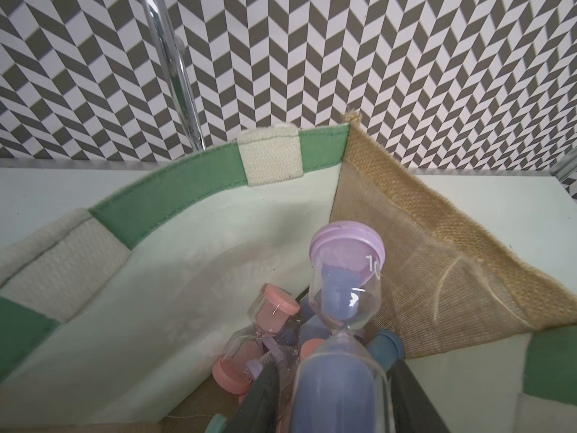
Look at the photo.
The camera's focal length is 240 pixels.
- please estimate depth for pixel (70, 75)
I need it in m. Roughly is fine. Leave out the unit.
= 0.37
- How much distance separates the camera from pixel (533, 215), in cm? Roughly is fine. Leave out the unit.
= 47
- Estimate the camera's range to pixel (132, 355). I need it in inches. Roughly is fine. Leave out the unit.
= 7
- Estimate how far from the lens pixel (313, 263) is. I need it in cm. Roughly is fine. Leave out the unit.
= 13
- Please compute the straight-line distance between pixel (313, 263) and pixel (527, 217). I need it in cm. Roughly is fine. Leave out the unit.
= 60
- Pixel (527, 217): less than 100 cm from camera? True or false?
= True.
